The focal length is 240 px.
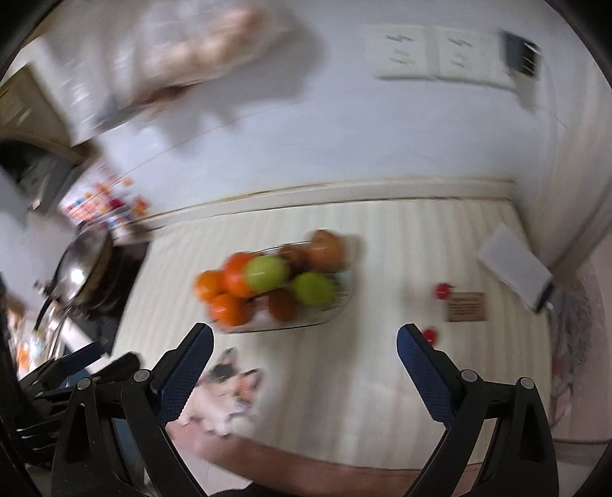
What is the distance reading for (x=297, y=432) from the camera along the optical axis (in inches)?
11.24

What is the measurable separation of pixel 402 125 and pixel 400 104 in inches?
1.57

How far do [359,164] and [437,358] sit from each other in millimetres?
408

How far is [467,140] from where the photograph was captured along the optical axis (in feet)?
0.997

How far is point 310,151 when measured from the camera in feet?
1.338

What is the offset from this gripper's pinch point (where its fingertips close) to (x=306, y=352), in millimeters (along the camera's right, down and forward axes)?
(2, 108, 223)

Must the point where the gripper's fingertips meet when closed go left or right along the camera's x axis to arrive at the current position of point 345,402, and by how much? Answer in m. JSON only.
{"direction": "right", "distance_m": 0.057}

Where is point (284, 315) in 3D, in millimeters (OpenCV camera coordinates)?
(-32, 85, 352)

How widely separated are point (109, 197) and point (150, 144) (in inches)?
14.88

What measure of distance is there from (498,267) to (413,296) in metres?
0.169

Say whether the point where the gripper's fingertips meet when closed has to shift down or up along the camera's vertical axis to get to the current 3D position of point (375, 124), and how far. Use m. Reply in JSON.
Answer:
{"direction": "up", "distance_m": 0.260}

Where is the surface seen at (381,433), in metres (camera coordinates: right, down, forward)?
(0.106, 0.243, 0.252)

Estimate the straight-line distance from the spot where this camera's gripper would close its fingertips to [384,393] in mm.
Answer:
245

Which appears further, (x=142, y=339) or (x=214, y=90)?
(x=142, y=339)

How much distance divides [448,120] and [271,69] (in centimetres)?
29.4

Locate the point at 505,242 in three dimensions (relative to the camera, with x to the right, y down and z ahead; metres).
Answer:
(0.357, -0.030, 0.308)

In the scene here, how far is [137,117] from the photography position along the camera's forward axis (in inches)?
13.42

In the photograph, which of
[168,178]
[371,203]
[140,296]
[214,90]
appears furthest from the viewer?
[140,296]

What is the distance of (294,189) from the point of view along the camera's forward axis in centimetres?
49.6

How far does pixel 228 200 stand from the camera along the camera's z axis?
0.552m

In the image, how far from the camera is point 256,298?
42.0cm

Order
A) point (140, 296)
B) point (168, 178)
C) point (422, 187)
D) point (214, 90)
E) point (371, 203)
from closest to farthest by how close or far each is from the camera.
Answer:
point (214, 90) < point (422, 187) < point (371, 203) < point (168, 178) < point (140, 296)

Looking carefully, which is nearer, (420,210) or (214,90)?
(214,90)

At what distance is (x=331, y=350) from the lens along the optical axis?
34.3 cm

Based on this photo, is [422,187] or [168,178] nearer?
[422,187]

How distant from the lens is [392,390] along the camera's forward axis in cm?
28.2

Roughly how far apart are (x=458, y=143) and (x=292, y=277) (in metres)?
0.379
